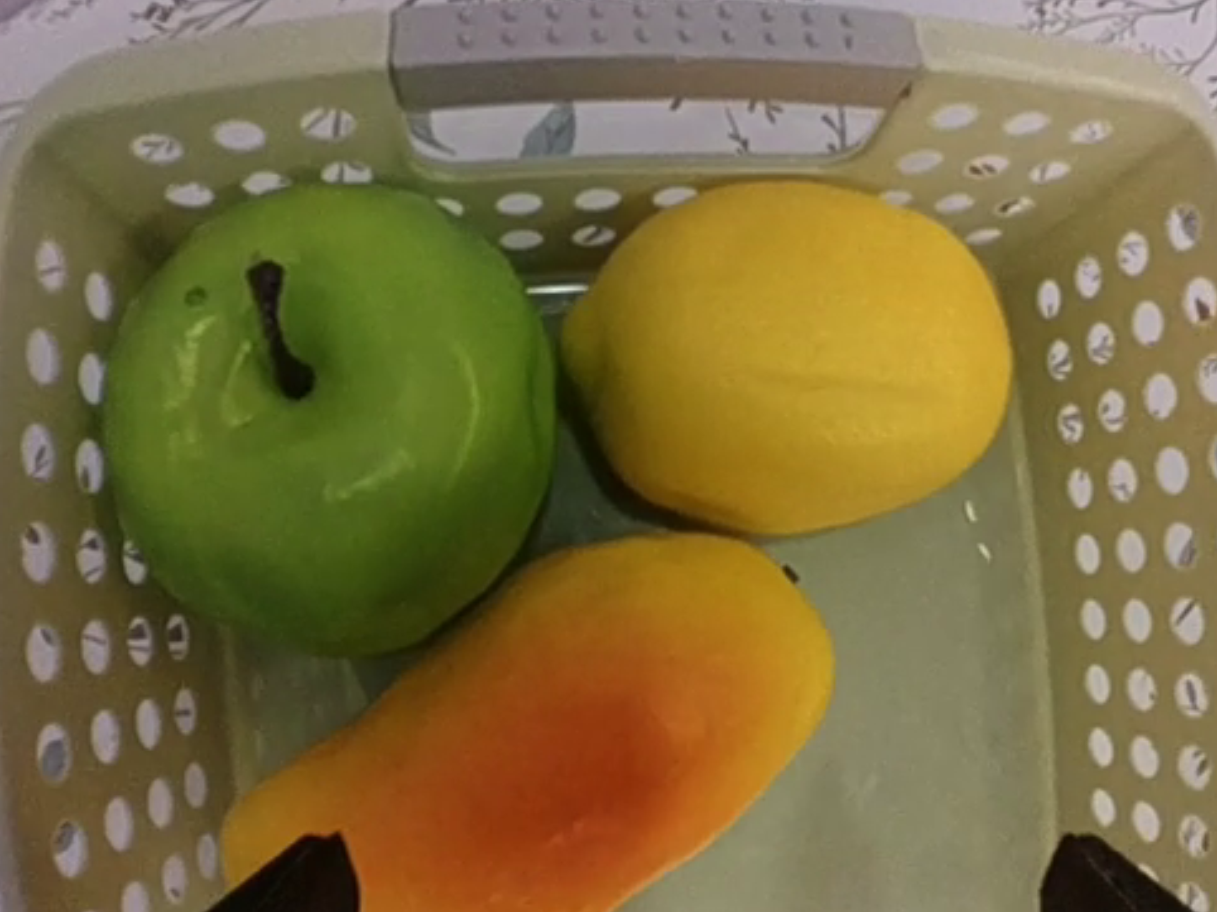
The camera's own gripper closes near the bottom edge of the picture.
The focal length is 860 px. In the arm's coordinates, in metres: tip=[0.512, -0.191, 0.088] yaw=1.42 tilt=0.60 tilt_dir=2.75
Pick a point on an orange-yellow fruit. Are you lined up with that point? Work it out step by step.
Orange-yellow fruit: pixel (589, 731)
Spot straight below the gripper: (662, 813)
Error right in the image ≈ -0.012 m
Error up in the image ≈ 0.014 m
Image right, in the arm's axes = (cos(yaw), sin(yaw)) = (cos(1.42), sin(1.42)) = (0.150, 0.989)
Image up, in the arm's axes = (-sin(yaw), cos(yaw)) = (-0.989, 0.150)
Move = error right * image right + error up * image up = -0.012 * (0.150, 0.989) + 0.014 * (-0.989, 0.150) = (-0.016, -0.010) m
New position = tip + move = (0.512, -0.191) + (-0.016, -0.010) = (0.496, -0.201) m
Distance to move = sqrt((-0.016)^2 + (-0.010)^2) = 0.019 m
Lined up (within 0.02 m)? 0.019 < 0.02, so yes
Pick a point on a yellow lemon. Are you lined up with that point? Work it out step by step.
Yellow lemon: pixel (791, 352)
Spot straight below the gripper: (662, 813)
Error right in the image ≈ 0.020 m
Error up in the image ≈ 0.074 m
Image right, in the arm's axes = (cos(yaw), sin(yaw)) = (cos(1.42), sin(1.42)) = (0.150, 0.989)
Image up, in the arm's axes = (-sin(yaw), cos(yaw)) = (-0.989, 0.150)
Move = error right * image right + error up * image up = 0.020 * (0.150, 0.989) + 0.074 * (-0.989, 0.150) = (-0.070, 0.031) m
New position = tip + move = (0.512, -0.191) + (-0.070, 0.031) = (0.442, -0.160) m
Distance to move = sqrt((-0.070)^2 + 0.031^2) = 0.077 m
Lined up (within 0.02 m)? 0.077 >= 0.02, so no
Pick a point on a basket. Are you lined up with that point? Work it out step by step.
Basket: pixel (1112, 680)
Spot straight below the gripper: (662, 813)
Error right in the image ≈ 0.101 m
Error up in the image ≈ 0.013 m
Image right, in the arm's axes = (cos(yaw), sin(yaw)) = (cos(1.42), sin(1.42)) = (0.150, 0.989)
Image up, in the arm's axes = (-sin(yaw), cos(yaw)) = (-0.989, 0.150)
Move = error right * image right + error up * image up = 0.101 * (0.150, 0.989) + 0.013 * (-0.989, 0.150) = (0.002, 0.102) m
New position = tip + move = (0.512, -0.191) + (0.002, 0.102) = (0.514, -0.089) m
Distance to move = sqrt(0.002^2 + 0.102^2) = 0.102 m
Lined up (within 0.02 m)? 0.102 >= 0.02, so no
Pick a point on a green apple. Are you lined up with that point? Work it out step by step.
Green apple: pixel (332, 385)
Spot straight below the gripper: (662, 813)
Error right in the image ≈ -0.049 m
Error up in the image ≈ 0.064 m
Image right, in the arm's axes = (cos(yaw), sin(yaw)) = (cos(1.42), sin(1.42)) = (0.150, 0.989)
Image up, in the arm's axes = (-sin(yaw), cos(yaw)) = (-0.989, 0.150)
Move = error right * image right + error up * image up = -0.049 * (0.150, 0.989) + 0.064 * (-0.989, 0.150) = (-0.071, -0.039) m
New position = tip + move = (0.512, -0.191) + (-0.071, -0.039) = (0.441, -0.230) m
Distance to move = sqrt((-0.071)^2 + (-0.039)^2) = 0.081 m
Lined up (within 0.02 m)? 0.081 >= 0.02, so no
